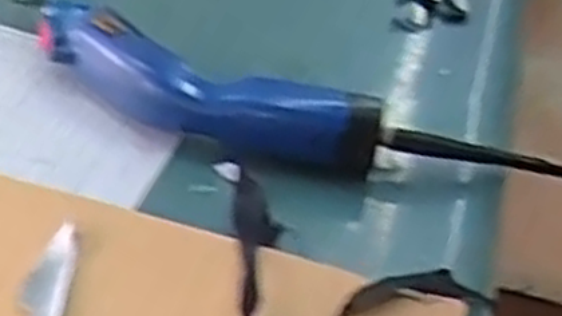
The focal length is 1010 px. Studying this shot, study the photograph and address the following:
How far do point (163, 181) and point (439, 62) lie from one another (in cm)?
22.7

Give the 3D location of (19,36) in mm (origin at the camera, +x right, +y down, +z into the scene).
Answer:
(-167, -77, 636)

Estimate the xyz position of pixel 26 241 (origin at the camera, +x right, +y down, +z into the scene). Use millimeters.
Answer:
(-123, 40, 484)

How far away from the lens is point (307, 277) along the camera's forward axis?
490 millimetres

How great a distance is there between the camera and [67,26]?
605 millimetres

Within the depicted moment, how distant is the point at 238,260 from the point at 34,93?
0.190 meters

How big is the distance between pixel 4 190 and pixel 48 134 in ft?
0.252

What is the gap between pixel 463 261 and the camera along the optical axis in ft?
2.098

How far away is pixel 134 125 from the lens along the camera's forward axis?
58.5 cm

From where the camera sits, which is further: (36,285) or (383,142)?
(383,142)

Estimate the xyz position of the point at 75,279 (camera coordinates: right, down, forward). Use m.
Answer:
(-0.097, 0.057, 0.474)

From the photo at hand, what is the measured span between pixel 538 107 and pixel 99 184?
541 mm

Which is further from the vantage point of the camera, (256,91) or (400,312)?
(256,91)

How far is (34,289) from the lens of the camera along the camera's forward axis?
0.462 meters

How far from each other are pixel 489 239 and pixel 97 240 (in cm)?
26.3

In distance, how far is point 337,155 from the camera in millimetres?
576

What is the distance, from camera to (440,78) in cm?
67.4

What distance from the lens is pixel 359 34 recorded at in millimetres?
1192

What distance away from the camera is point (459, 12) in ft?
2.408

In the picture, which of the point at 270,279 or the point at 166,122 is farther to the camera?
the point at 166,122

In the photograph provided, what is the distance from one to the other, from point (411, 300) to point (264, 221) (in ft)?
0.305
